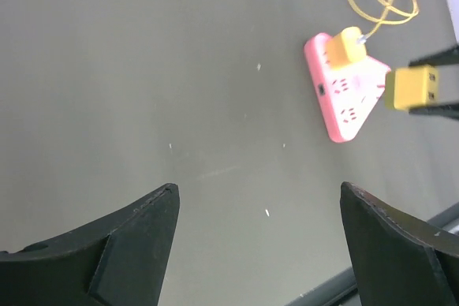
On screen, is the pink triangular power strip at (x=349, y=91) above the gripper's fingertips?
Yes.
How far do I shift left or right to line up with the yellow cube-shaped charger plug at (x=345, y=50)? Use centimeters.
Right: 10.7 centimeters.
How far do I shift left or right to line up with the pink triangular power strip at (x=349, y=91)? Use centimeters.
Right: 12.6 centimeters.
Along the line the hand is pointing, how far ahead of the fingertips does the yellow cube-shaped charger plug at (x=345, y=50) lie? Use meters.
0.260 meters.
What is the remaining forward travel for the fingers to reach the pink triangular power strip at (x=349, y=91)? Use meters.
0.257 meters.
